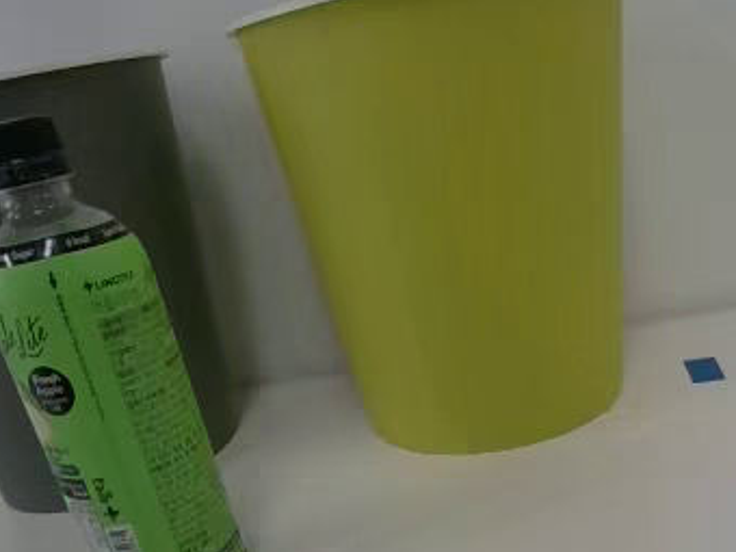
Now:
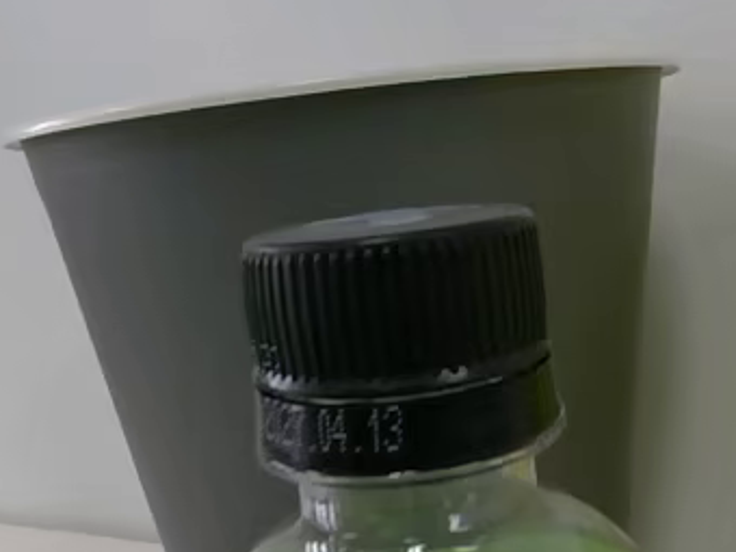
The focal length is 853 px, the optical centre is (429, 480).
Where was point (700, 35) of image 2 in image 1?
[195, 31]
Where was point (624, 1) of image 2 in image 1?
[147, 13]
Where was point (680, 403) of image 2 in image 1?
[246, 255]
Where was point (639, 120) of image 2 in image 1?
[149, 85]
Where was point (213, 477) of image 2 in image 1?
out of view
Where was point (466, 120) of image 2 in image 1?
[51, 93]
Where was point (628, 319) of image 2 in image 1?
[175, 192]
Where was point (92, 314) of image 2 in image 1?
out of view
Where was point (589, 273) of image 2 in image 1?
[140, 166]
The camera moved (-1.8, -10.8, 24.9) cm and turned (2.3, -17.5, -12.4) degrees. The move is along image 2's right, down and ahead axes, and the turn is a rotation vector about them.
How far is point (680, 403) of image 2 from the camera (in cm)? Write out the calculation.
Match in image 1: (246, 255)
Lens distortion: small
Corrected for the turn = (246, 255) rotated by (-2.3, 17.5, 12.4) degrees = (556, 288)
Disparity in x = 556 - 680 = -124 px
Pixels from centre = 556 - 429 = 127 px
Depth = (focal length · move right - pixels from centre · move ahead) / disparity = (853 · (-1.8) - 127 · 24.9) / (-124) = (-1535.4 - 3162.3) / (-124) = -4697.7 / (-124) = 37.9 cm
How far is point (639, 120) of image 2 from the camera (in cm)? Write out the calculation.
Match in image 1: (149, 85)
Lens distortion: small
Corrected for the turn = (149, 85) rotated by (-2.3, 17.5, 12.4) degrees = (501, 118)
Disparity in x = 501 - 639 = -138 px
Pixels from centre = 501 - 429 = 72 px
Depth = (focal length · move right - pixels from centre · move ahead) / disparity = (853 · (-1.8) - 72 · 24.9) / (-138) = (-1535.4 - 1792.8) / (-138) = -3328.2 / (-138) = 24.1 cm
